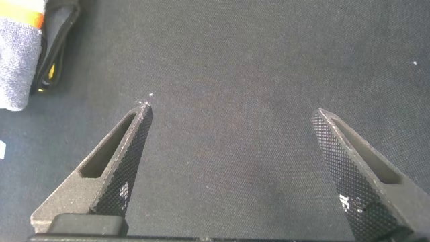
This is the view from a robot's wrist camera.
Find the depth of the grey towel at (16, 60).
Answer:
Estimated at 251mm.
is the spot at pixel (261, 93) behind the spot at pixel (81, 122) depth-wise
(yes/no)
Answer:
no
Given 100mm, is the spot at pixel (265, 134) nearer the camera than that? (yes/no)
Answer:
no
